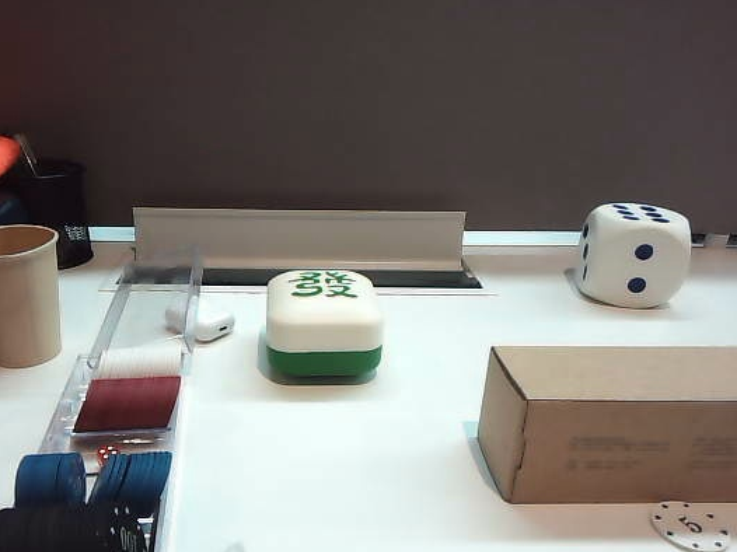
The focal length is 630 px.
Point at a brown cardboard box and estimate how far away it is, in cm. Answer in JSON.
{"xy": [583, 423], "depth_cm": 33.7}
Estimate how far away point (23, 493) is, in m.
0.309
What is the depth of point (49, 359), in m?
0.502
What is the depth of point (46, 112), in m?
0.685
